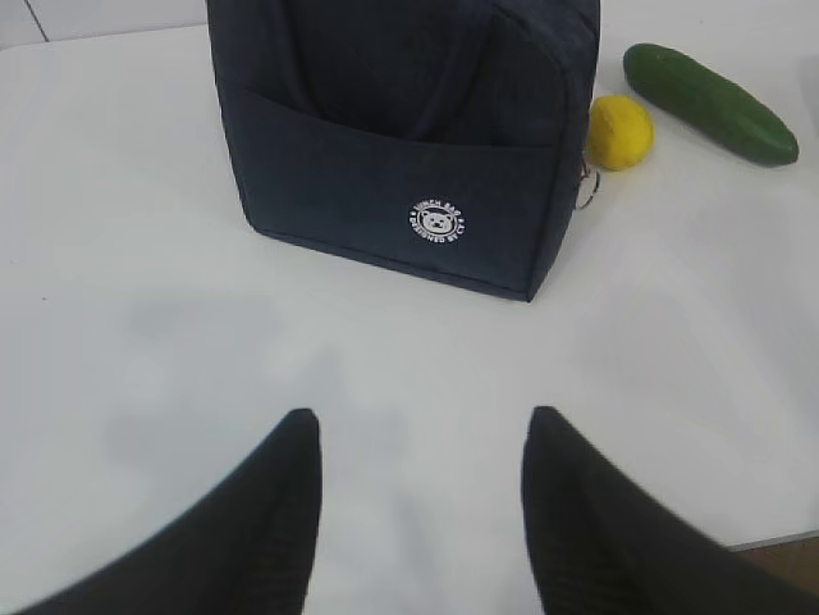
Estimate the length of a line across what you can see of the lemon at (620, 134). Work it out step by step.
True size ≈ 6.0 cm
Endpoints: (620, 95), (620, 169)
Size in pixels = 169 − 95 = 74 px
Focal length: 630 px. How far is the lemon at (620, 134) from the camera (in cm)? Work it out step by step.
Distance = focal length × true size / size in pixels = 630 × 6.0 / 74 = 51.1 cm
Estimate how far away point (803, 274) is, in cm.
44.0
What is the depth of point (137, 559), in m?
0.07
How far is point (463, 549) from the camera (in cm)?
33.4
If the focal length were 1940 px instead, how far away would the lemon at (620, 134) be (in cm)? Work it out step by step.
Distance = focal length × true size / size in pixels = 1940 × 6.0 / 74 = 157.3 cm
